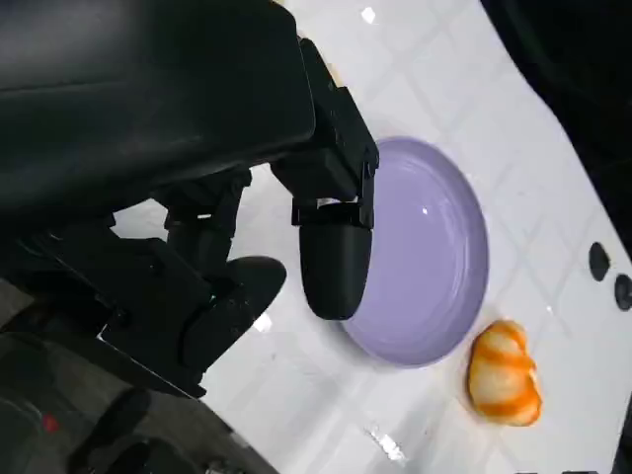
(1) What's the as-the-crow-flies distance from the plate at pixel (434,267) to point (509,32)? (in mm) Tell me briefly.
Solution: ~603 millimetres
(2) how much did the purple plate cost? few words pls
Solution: Can't tell from a photo.
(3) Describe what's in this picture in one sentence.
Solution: A black robot gripper is over a white tabletop with a round purple plate, an orange-and-cream bread-like item beside it, and two small dark round objects near the edge.
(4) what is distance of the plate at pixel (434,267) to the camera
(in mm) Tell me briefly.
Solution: Depth: 366 millimetres.
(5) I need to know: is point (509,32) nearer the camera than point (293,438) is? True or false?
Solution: false
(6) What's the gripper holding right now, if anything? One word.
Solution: Nothing
